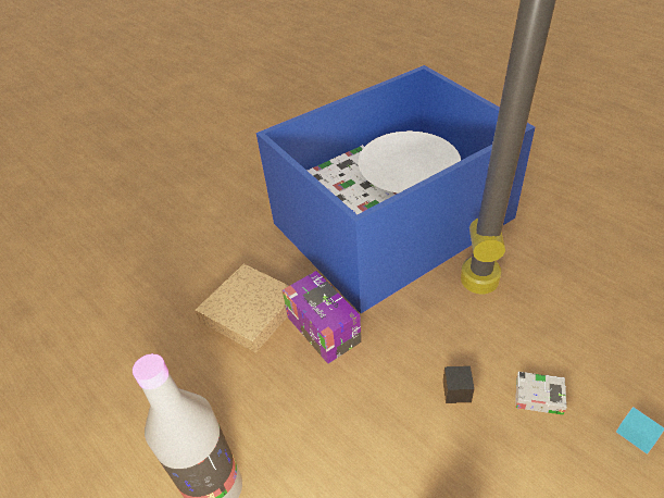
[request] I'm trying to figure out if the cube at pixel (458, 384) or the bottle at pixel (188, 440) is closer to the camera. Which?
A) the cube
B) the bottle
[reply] B) the bottle
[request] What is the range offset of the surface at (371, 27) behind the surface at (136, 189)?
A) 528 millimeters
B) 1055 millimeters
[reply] A) 528 millimeters
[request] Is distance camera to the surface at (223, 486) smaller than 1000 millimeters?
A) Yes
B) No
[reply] A) Yes
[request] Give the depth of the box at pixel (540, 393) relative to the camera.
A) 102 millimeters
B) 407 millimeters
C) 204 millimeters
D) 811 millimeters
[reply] D) 811 millimeters
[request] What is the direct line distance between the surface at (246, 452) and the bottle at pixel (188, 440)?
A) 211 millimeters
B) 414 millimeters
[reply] A) 211 millimeters
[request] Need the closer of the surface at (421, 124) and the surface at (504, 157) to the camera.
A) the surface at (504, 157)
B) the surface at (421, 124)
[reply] A) the surface at (504, 157)
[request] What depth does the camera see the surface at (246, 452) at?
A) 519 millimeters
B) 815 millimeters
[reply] B) 815 millimeters
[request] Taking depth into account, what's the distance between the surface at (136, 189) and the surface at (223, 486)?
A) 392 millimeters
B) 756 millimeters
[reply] B) 756 millimeters
